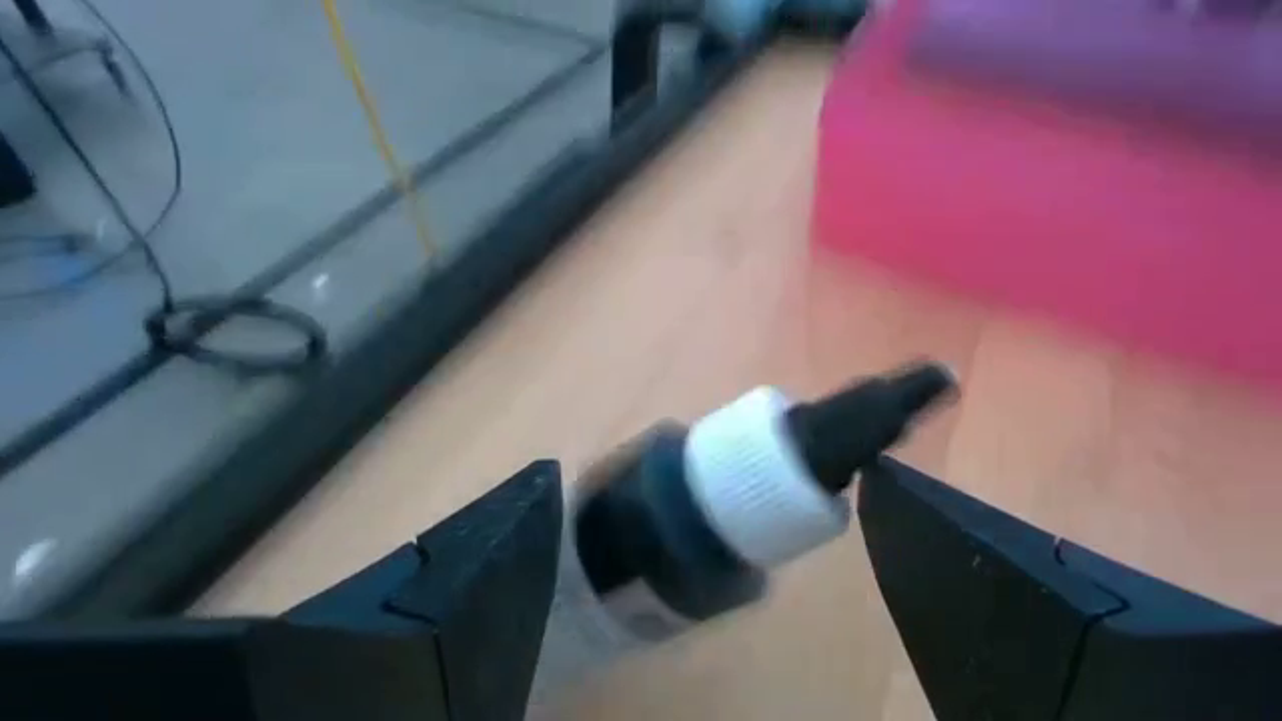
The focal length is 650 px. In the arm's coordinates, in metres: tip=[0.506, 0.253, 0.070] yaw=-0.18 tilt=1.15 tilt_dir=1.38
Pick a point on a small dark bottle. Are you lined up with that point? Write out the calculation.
Small dark bottle: at (732, 499)
Spot straight below the gripper: (706, 480)
Gap right in the picture ≈ 0.001 m
Gap up in the picture ≈ -0.013 m
Picture right, in the arm's axes = (cos(yaw), sin(yaw)) = (cos(-0.18), sin(-0.18)) = (0.984, -0.179)
Picture up, in the arm's axes = (-sin(yaw), cos(yaw)) = (0.179, 0.984)
Move = gap right × picture right + gap up × picture up = 0.001 × (0.984, -0.179) + (-0.013) × (0.179, 0.984) = (-0.001, -0.013) m
Target = tip + move = (0.506, 0.253) + (-0.001, -0.013) = (0.505, 0.240) m
Distance to move = √((-0.001)² + (-0.013)²) = 0.013 m
Lined up (within 0.02 m)? 0.013 < 0.02, so yes
